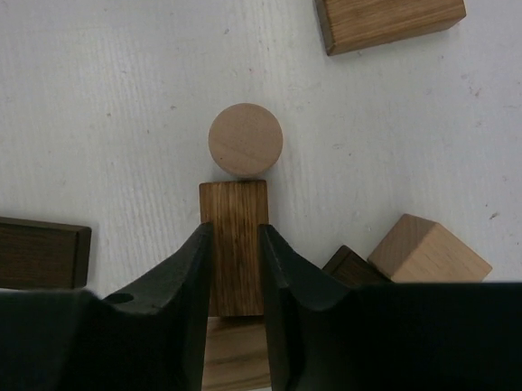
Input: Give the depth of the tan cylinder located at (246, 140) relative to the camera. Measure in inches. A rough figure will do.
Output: 6 in
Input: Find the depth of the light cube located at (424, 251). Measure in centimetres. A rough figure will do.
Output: 14 cm
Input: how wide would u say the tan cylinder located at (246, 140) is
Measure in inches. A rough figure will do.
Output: 1 in
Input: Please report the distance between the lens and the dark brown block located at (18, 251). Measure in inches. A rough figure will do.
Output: 6 in
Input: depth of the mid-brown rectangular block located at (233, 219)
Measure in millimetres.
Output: 149 mm
